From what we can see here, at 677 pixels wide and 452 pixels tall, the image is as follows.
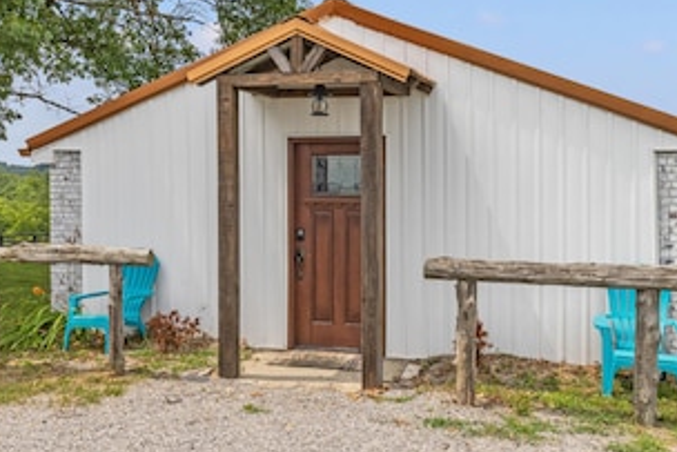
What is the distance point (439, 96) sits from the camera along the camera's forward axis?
7319 millimetres

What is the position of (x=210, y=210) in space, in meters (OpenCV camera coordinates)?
(-1.41, -0.19, 8.18)

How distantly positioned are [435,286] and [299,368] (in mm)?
1561

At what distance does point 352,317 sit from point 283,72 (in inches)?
106

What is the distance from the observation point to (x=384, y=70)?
6311mm

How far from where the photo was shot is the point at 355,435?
523cm

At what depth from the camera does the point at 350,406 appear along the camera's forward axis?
5.94 m

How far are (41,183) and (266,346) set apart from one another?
95.7 feet

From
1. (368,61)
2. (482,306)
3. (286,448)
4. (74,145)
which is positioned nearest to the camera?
(286,448)

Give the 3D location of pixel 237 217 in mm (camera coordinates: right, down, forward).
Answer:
(-895, -92, 6594)

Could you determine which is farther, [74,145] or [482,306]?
[74,145]

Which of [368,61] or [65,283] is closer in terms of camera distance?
[368,61]

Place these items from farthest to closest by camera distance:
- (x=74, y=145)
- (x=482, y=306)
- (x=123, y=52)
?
1. (x=123, y=52)
2. (x=74, y=145)
3. (x=482, y=306)

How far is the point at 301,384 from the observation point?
663cm

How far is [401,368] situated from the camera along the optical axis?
714 centimetres

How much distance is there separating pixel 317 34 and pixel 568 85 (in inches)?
96.4

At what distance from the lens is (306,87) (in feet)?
21.7

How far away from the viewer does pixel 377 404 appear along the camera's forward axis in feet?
19.7

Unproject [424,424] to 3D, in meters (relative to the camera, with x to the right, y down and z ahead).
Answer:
(0.63, 1.42, 5.50)

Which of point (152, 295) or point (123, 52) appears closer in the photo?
point (152, 295)

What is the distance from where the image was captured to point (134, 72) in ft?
44.4

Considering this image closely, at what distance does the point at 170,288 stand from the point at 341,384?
276cm

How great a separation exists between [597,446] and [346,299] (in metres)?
3.24
